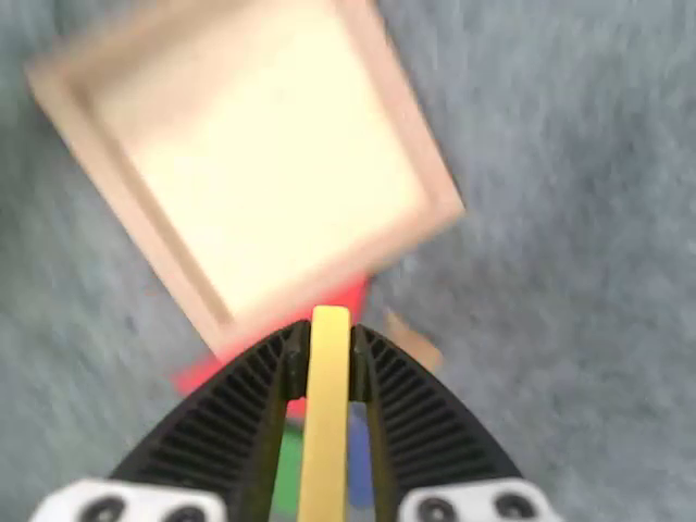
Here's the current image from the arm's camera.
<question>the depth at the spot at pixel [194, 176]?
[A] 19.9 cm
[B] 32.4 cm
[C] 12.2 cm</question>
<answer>[A]</answer>
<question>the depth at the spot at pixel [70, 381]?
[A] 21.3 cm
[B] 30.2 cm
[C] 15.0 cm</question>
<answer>[A]</answer>
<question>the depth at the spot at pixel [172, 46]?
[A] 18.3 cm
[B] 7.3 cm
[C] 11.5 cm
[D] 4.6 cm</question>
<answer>[A]</answer>
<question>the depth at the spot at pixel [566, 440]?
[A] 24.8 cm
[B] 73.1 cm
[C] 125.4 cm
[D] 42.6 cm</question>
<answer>[A]</answer>
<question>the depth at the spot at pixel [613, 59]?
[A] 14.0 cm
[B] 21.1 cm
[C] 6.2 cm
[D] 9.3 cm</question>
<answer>[B]</answer>
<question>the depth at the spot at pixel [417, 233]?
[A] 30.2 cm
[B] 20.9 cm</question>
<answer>[B]</answer>
